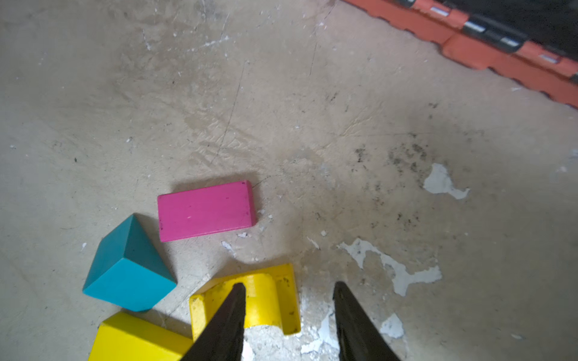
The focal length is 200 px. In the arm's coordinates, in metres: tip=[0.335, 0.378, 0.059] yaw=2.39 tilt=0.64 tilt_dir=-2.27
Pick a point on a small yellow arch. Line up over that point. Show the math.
Small yellow arch: at (268, 297)
Spot straight below the gripper: (287, 280)
Offset right in the image ≈ -0.012 m
Offset up in the image ≈ -0.010 m
Image right, in the arm's axes = (cos(yaw), sin(yaw)) = (cos(2.39), sin(2.39)) = (-0.731, 0.683)
Image up, in the arm's axes = (-sin(yaw), cos(yaw)) = (-0.683, -0.731)
Move = offset right · image right + offset up · image up = -0.012 · (-0.731, 0.683) + (-0.010) · (-0.683, -0.731) = (0.016, -0.001) m
Target = tip + move = (0.335, 0.378) + (0.016, -0.001) = (0.351, 0.377) m
Length of the move = √(0.016² + (-0.001)²) = 0.016 m
Already lined up (within 0.02 m)? 0.016 < 0.02, so yes
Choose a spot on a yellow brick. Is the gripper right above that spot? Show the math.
Yellow brick: at (137, 339)
Spot straight below the gripper: (287, 280)
Offset right in the image ≈ -0.092 m
Offset up in the image ≈ -0.035 m
Image right, in the arm's axes = (cos(yaw), sin(yaw)) = (cos(2.39), sin(2.39)) = (-0.731, 0.683)
Image up, in the arm's axes = (-sin(yaw), cos(yaw)) = (-0.683, -0.731)
Move = offset right · image right + offset up · image up = -0.092 · (-0.731, 0.683) + (-0.035) · (-0.683, -0.731) = (0.091, -0.037) m
Target = tip + move = (0.335, 0.378) + (0.091, -0.037) = (0.426, 0.341) m
Length of the move = √(0.091² + (-0.037)²) = 0.098 m
Lined up (within 0.02 m)? 0.098 ≥ 0.02, so no
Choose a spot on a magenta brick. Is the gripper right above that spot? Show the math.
Magenta brick: at (205, 211)
Spot straight below the gripper: (287, 280)
Offset right in the image ≈ -0.053 m
Offset up in the image ≈ 0.036 m
Image right, in the arm's axes = (cos(yaw), sin(yaw)) = (cos(2.39), sin(2.39)) = (-0.731, 0.683)
Image up, in the arm's axes = (-sin(yaw), cos(yaw)) = (-0.683, -0.731)
Move = offset right · image right + offset up · image up = -0.053 · (-0.731, 0.683) + 0.036 · (-0.683, -0.731) = (0.014, -0.063) m
Target = tip + move = (0.335, 0.378) + (0.014, -0.063) = (0.349, 0.315) m
Length of the move = √(0.014² + (-0.063)²) = 0.065 m
Lined up (within 0.02 m)? 0.065 ≥ 0.02, so no
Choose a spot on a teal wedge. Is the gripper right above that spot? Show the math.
Teal wedge: at (128, 271)
Spot straight below the gripper: (287, 280)
Offset right in the image ≈ -0.095 m
Offset up in the image ≈ 0.003 m
Image right, in the arm's axes = (cos(yaw), sin(yaw)) = (cos(2.39), sin(2.39)) = (-0.731, 0.683)
Image up, in the arm's axes = (-sin(yaw), cos(yaw)) = (-0.683, -0.731)
Move = offset right · image right + offset up · image up = -0.095 · (-0.731, 0.683) + 0.003 · (-0.683, -0.731) = (0.067, -0.067) m
Target = tip + move = (0.335, 0.378) + (0.067, -0.067) = (0.402, 0.311) m
Length of the move = √(0.067² + (-0.067)²) = 0.095 m
Lined up (within 0.02 m)? 0.095 ≥ 0.02, so no
